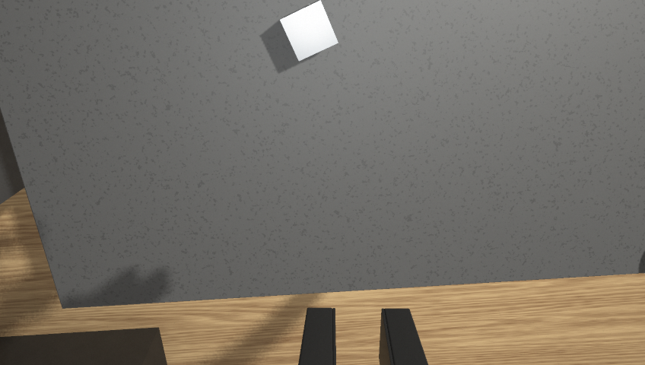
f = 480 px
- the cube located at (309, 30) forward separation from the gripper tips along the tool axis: 23.6 cm
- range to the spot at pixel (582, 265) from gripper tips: 39.3 cm
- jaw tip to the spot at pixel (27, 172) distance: 37.9 cm
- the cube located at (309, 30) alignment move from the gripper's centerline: left 2.5 cm / up 8.0 cm
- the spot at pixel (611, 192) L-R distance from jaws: right 24.9 cm
